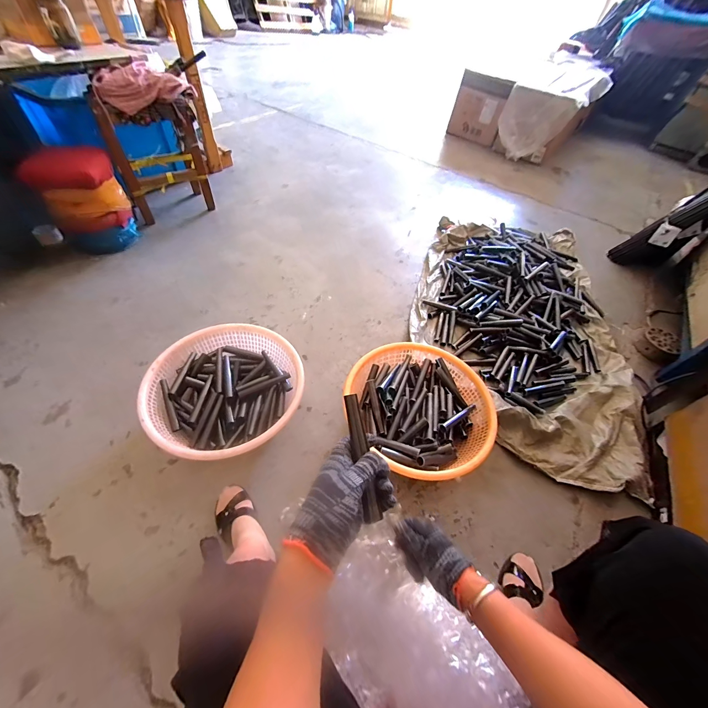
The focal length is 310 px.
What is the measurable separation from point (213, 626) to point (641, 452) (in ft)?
3.70

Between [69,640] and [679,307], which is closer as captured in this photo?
[69,640]

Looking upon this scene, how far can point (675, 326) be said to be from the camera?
1200mm

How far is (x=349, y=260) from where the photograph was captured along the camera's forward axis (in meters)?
1.32

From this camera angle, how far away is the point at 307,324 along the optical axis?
1140 millimetres

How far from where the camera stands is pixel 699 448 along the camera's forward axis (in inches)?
30.02

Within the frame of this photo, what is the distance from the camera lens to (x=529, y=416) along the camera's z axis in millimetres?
900

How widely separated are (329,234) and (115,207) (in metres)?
0.85

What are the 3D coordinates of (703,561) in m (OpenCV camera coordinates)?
(0.404, 0.240, 0.356)

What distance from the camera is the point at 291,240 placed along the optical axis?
142.0cm

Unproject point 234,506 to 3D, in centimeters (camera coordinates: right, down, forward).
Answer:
(-27.0, 34.5, 70.0)

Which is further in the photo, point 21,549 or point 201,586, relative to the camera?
point 21,549

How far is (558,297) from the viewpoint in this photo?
120.2 centimetres

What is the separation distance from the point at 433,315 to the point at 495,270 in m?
0.36

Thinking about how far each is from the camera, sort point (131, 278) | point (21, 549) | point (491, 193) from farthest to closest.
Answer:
point (491, 193)
point (131, 278)
point (21, 549)

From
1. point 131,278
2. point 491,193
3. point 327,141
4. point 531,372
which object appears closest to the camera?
point 531,372

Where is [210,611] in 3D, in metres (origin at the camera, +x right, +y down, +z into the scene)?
(-0.156, 0.280, 0.336)

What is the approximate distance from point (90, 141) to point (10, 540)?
1525mm

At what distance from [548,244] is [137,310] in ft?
6.15

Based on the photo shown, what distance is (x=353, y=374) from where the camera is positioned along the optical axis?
881mm

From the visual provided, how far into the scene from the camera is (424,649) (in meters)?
0.50

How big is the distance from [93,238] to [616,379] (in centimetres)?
194.4

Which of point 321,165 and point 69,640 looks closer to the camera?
point 69,640
